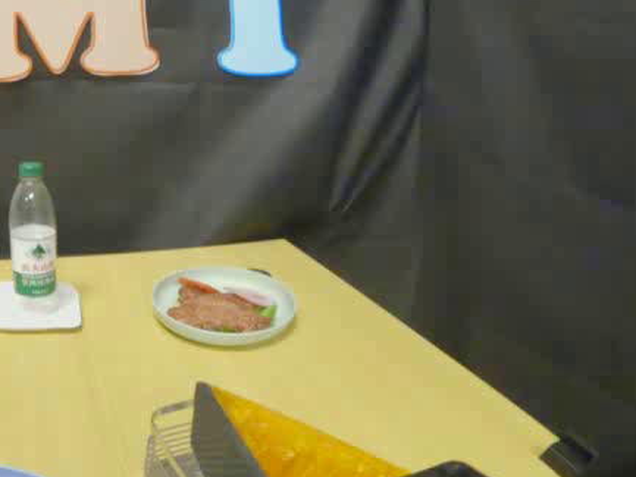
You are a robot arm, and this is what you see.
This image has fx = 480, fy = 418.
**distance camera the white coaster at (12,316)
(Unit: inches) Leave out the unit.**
21.4

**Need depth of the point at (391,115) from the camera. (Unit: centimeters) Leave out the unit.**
107.8

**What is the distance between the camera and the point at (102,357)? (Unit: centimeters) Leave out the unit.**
51.7

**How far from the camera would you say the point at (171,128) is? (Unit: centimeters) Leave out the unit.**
83.8

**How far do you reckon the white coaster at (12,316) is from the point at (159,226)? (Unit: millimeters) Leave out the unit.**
393

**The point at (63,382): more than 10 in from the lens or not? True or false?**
True

